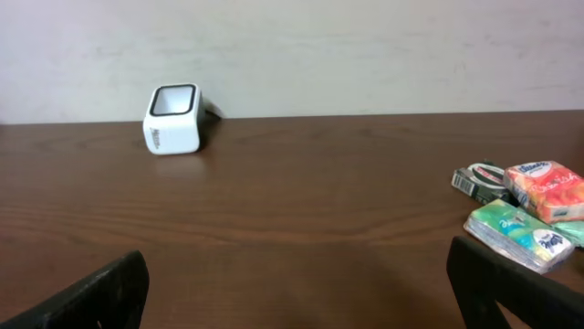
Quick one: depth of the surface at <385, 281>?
10.9 inches
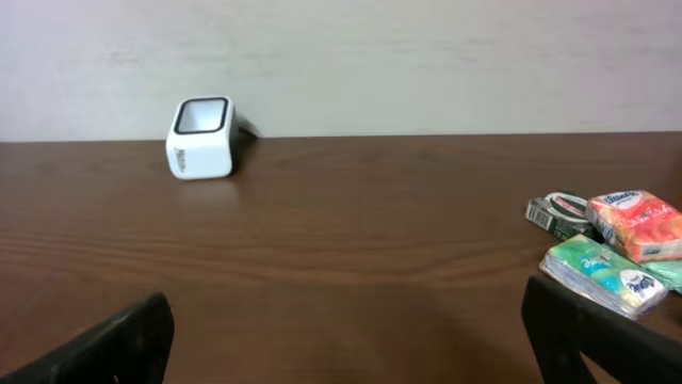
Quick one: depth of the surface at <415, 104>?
22.7 inches
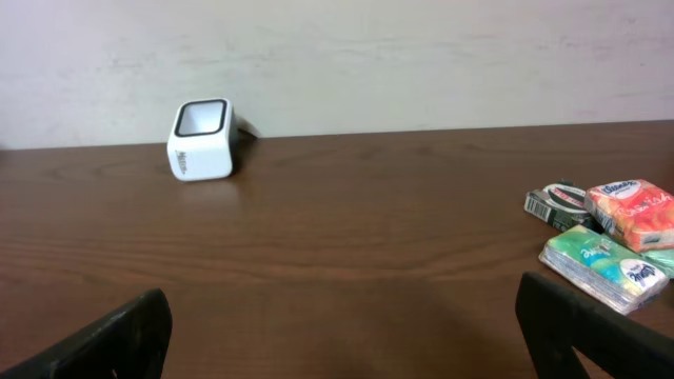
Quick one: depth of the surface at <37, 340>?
11.4 inches
